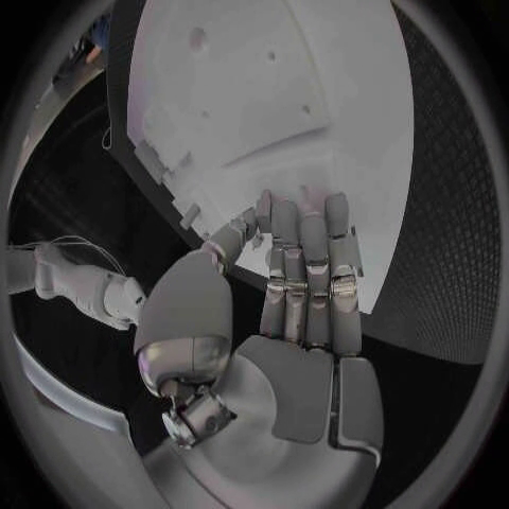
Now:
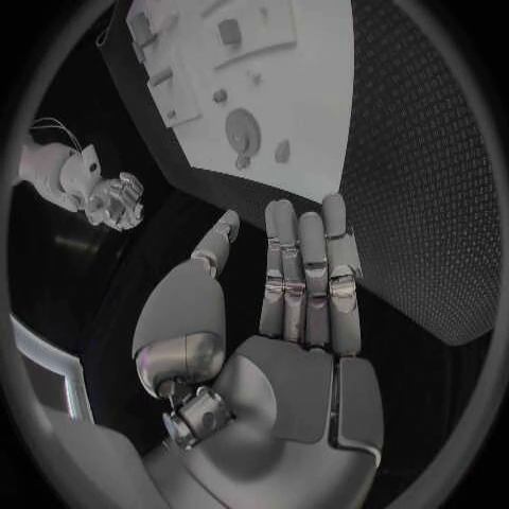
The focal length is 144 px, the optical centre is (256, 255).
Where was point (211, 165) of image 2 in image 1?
[250, 268]
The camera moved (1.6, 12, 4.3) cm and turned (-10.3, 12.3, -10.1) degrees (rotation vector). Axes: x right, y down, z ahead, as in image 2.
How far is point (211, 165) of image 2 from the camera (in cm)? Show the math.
Match in image 1: (250, 268)
Lens distortion: too large to triangulate
Depth by eye ≈ 30.1 cm
